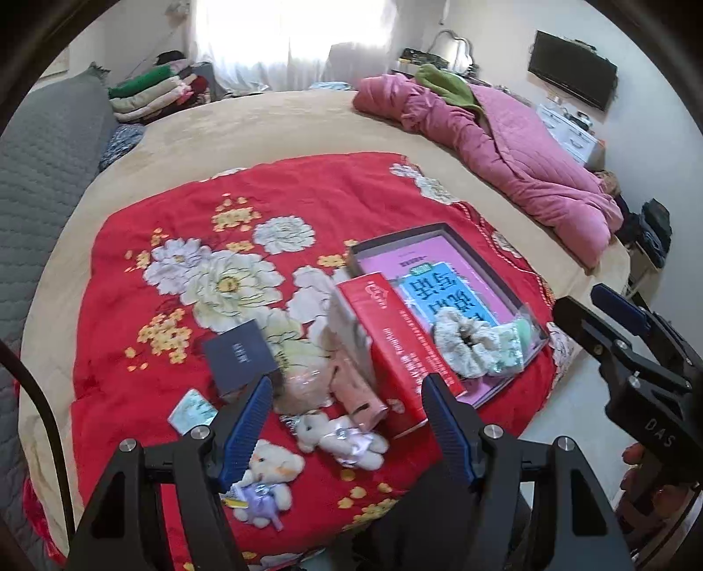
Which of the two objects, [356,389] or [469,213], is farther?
[469,213]

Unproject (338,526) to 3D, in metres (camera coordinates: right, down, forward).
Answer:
(-0.012, 0.260, 0.242)

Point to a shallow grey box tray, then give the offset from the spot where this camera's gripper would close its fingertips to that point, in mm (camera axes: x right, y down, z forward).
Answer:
(398, 239), offset (90, -157, 343)

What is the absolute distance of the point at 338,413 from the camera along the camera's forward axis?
31.1 cm

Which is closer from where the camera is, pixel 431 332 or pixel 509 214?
pixel 431 332

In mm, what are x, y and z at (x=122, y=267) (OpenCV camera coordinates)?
(-451, -79, 392)

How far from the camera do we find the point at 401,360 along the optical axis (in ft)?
0.871

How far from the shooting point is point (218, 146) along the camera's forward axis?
2.348 ft

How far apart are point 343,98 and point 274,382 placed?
1.587 meters

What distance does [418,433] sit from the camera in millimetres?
308

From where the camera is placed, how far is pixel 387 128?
3.004ft

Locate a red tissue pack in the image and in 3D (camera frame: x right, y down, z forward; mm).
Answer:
[395,338], at (49, 33, 279)

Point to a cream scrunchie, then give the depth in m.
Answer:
(469, 340), 0.348 m

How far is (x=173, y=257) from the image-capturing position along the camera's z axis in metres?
0.428

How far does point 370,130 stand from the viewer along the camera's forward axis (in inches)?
34.68

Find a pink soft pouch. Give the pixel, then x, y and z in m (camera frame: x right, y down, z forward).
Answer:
(355, 391), at (0.007, 0.093, 0.288)

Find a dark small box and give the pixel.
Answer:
(240, 355)

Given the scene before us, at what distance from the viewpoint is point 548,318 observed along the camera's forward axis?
420 millimetres

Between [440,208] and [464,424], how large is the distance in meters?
0.567

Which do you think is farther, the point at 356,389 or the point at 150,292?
the point at 150,292

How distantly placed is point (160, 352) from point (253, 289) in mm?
175

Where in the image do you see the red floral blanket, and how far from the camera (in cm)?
[272,193], 54.1 cm

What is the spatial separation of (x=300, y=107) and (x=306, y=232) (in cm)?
101.1
